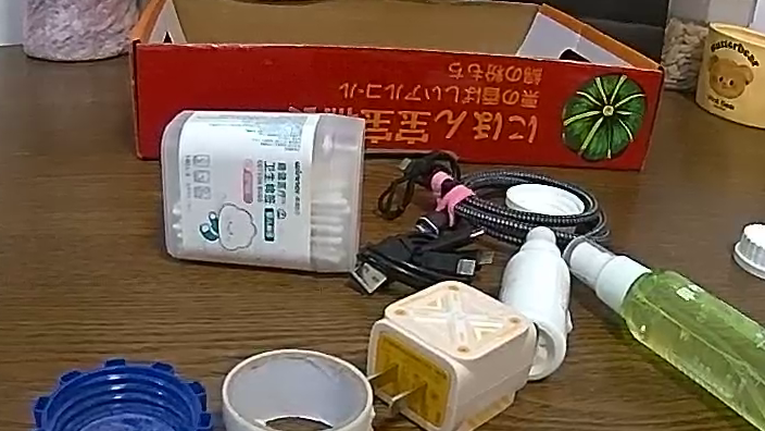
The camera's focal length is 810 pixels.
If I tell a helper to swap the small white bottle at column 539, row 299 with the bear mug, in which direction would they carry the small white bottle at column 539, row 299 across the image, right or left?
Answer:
right
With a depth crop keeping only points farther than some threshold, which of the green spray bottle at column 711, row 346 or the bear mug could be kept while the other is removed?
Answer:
the bear mug
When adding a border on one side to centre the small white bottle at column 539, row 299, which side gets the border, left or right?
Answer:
right
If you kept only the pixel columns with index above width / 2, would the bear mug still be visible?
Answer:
yes
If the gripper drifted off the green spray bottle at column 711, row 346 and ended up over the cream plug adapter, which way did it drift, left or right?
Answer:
left
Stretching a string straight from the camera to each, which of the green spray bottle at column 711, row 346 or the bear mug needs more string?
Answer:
the bear mug
